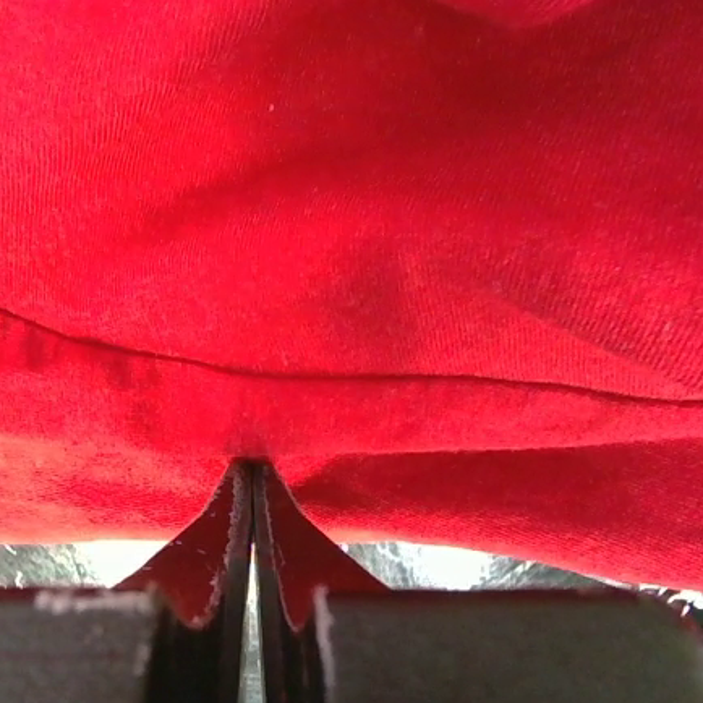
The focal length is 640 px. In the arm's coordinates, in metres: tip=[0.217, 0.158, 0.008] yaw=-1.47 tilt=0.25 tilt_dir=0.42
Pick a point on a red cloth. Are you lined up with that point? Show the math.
Red cloth: pixel (75, 255)
Where the gripper would land: (251, 478)
Gap right in the picture ≈ -0.029 m
Gap up in the picture ≈ 0.058 m
Picture right, in the arm's axes = (cos(yaw), sin(yaw)) = (cos(-1.47), sin(-1.47)) = (0.101, -0.995)
Picture up, in the arm's axes = (-sin(yaw), cos(yaw)) = (0.995, 0.101)
Move = gap right * picture right + gap up * picture up = -0.029 * (0.101, -0.995) + 0.058 * (0.995, 0.101) = (0.055, 0.035) m
Goal = tip + move = (0.217, 0.158) + (0.055, 0.035) = (0.272, 0.193) m
Length of the move = sqrt(0.055^2 + 0.035^2) = 0.065 m
Lined up (within 0.02 m)? 0.065 >= 0.02, so no
